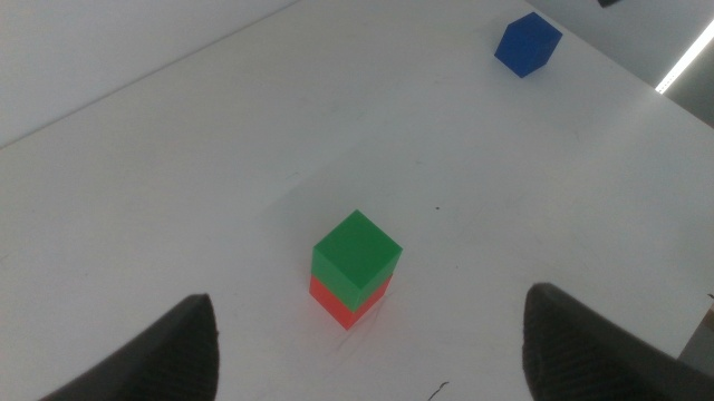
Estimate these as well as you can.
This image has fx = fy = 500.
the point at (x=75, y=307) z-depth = 18.1 inches
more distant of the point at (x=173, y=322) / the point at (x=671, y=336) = The point at (x=671, y=336)
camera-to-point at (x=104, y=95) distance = 22.2 inches
